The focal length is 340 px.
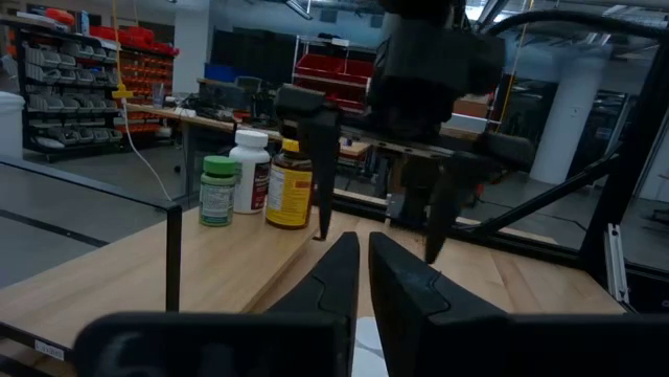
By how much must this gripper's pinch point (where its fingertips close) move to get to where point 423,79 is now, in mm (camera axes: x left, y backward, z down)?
(-38, -78, -82)

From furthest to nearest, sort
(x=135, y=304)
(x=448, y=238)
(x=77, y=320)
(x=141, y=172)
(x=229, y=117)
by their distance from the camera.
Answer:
1. (x=141, y=172)
2. (x=229, y=117)
3. (x=448, y=238)
4. (x=135, y=304)
5. (x=77, y=320)

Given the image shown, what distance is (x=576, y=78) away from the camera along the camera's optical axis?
4293 millimetres

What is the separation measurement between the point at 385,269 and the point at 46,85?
177.44 inches

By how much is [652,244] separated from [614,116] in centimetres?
184.7

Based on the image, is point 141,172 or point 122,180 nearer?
point 122,180

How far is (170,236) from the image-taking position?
7.63 inches

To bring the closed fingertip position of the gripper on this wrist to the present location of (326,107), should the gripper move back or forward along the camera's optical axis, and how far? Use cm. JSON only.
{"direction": "forward", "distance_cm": 12.1}

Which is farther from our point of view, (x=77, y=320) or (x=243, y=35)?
(x=243, y=35)

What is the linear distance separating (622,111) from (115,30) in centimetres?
604.8

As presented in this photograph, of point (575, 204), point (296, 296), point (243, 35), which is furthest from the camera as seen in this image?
point (243, 35)

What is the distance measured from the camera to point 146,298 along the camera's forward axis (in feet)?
1.043

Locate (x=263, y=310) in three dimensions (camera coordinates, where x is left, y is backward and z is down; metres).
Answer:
(0.086, -0.397, 0.139)

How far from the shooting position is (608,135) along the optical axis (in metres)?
4.314

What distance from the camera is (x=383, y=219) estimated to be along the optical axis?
771mm

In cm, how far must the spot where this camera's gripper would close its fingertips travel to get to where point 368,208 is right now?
69.2

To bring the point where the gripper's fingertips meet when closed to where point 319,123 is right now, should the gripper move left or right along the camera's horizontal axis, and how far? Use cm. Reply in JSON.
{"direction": "left", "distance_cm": 2.2}

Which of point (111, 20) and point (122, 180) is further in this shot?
point (111, 20)

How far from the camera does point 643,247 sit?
3120mm

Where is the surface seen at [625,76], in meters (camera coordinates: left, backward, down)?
(-3.620, -4.199, -1.440)

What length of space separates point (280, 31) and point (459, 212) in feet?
16.225

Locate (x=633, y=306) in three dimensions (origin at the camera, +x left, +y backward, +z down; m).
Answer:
(-0.544, -0.613, 0.209)

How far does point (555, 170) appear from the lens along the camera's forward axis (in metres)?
4.459

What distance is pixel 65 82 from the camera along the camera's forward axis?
340.7 centimetres

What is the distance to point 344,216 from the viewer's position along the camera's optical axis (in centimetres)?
77.4

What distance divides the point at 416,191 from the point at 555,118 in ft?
15.190

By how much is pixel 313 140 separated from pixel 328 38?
4.764 m
